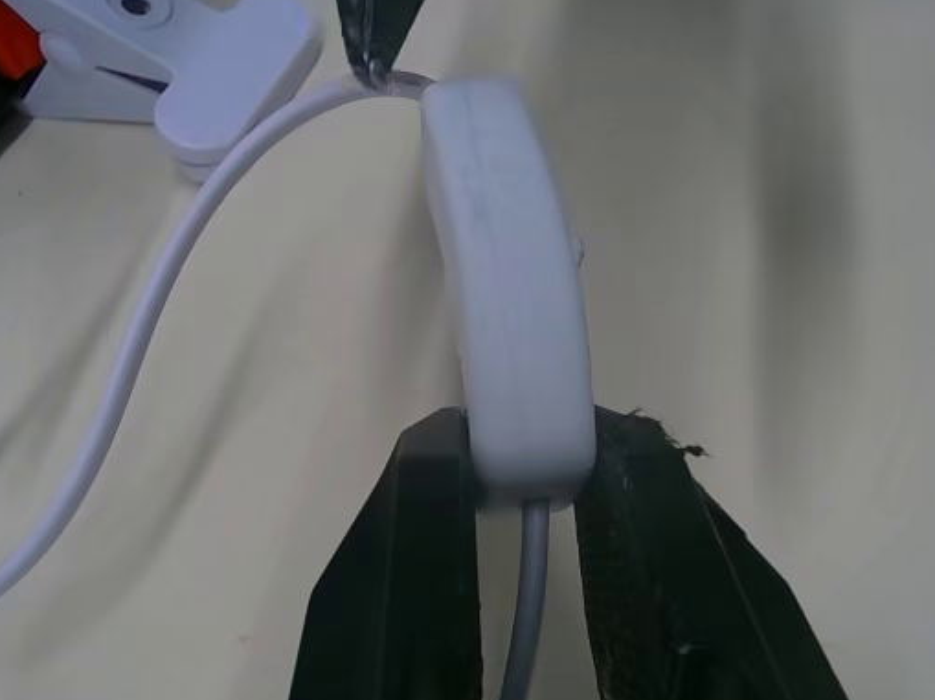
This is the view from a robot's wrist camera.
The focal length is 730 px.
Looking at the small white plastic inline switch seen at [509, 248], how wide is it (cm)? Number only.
1.4

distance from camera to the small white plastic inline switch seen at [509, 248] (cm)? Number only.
7.9

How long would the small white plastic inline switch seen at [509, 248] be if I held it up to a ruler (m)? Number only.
0.052

